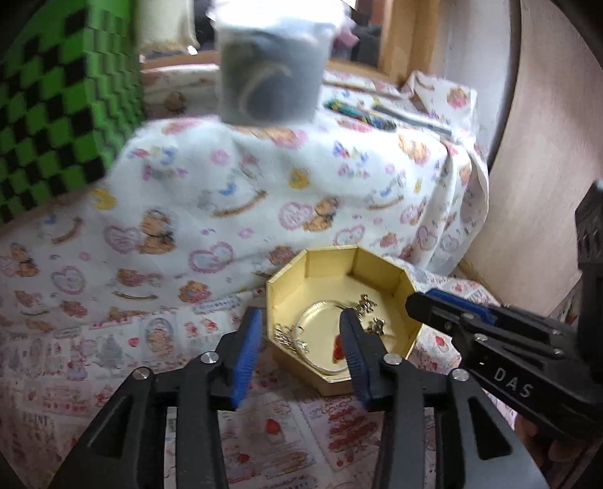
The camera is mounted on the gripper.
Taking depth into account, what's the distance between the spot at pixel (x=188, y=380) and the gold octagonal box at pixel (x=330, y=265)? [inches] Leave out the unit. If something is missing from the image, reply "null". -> 7.1
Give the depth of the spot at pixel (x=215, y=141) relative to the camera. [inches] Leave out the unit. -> 4.9
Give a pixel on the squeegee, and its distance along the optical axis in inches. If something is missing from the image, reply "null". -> null
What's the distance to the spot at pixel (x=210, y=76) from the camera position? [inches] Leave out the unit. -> 6.8
